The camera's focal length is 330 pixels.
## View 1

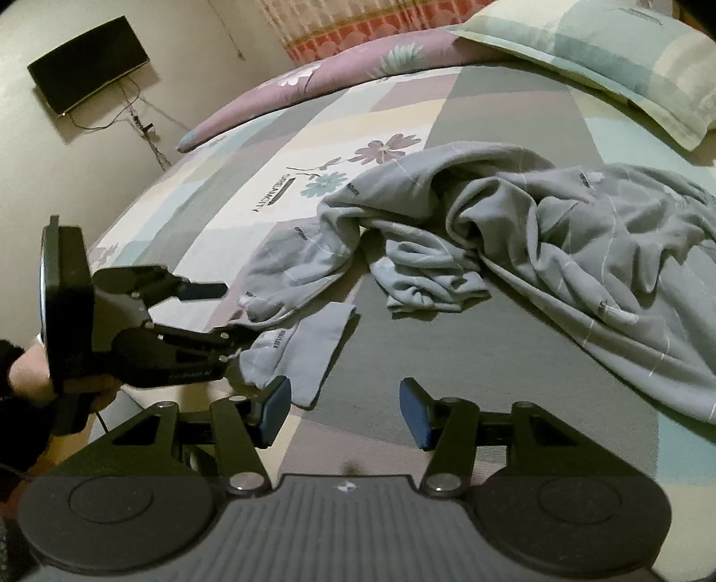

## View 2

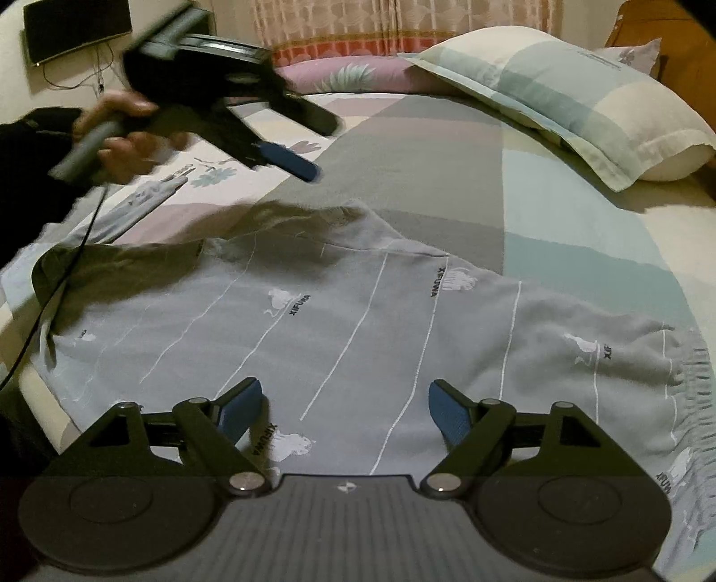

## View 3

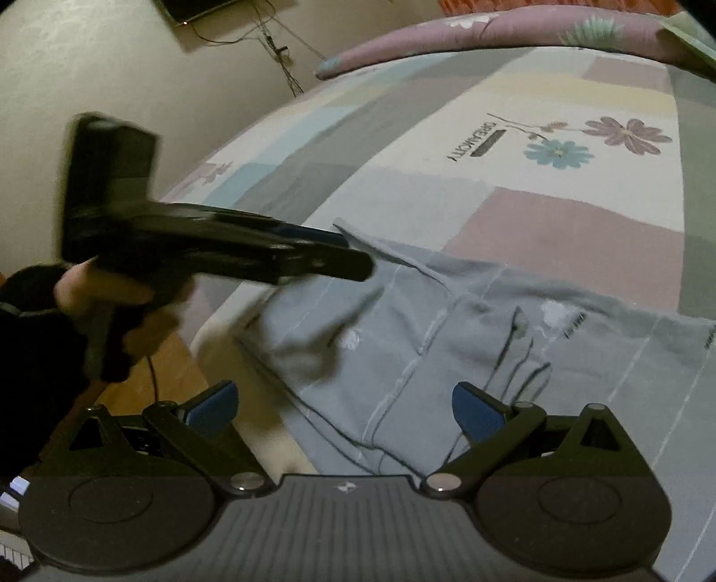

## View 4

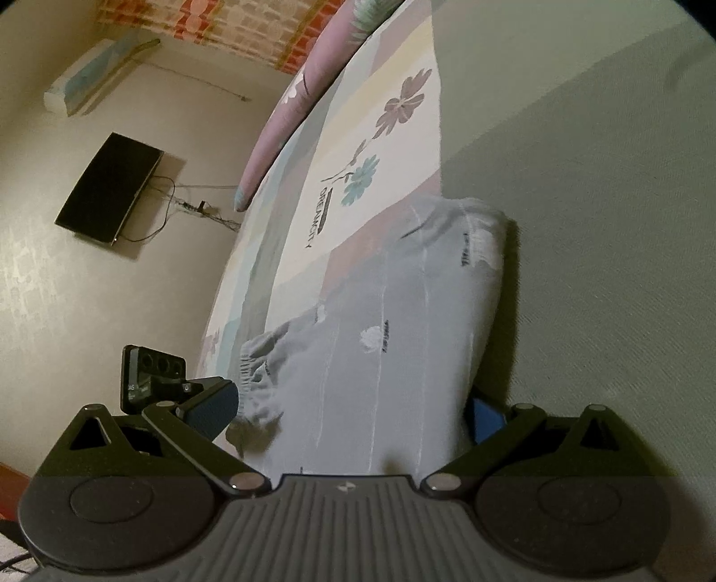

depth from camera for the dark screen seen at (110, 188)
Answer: About 1573 mm from the camera.
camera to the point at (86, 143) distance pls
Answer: Somewhere near 1581 mm.
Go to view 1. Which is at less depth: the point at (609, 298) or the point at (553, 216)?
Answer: It's the point at (609, 298).
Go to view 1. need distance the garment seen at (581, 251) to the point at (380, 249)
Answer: Looks like 174 mm.
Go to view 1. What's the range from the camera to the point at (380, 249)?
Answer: I'd say 298 mm.
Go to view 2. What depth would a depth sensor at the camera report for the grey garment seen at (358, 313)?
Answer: Estimated at 191 mm.
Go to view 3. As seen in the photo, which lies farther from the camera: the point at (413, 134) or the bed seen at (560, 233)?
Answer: The point at (413, 134), it's more distant.
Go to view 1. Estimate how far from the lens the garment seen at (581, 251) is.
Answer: I'd estimate 177 mm.
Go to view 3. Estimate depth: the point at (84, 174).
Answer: It's roughly 129 mm from the lens.
